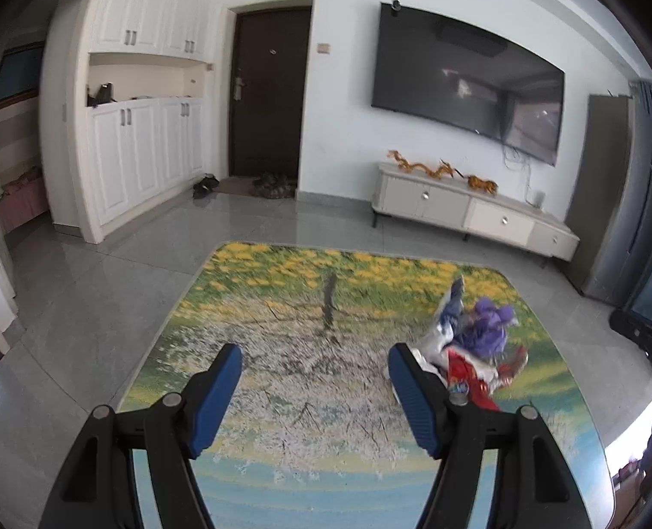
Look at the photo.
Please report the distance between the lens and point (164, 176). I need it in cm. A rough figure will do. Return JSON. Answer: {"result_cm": 186}
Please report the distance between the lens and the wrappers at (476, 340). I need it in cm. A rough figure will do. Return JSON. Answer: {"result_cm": 27}
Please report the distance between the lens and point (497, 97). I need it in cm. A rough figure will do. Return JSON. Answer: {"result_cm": 133}
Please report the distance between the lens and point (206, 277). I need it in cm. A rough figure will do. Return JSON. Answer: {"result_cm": 38}
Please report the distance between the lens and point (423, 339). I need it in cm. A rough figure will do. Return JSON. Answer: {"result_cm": 28}
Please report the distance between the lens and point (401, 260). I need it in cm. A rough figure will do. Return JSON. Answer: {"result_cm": 49}
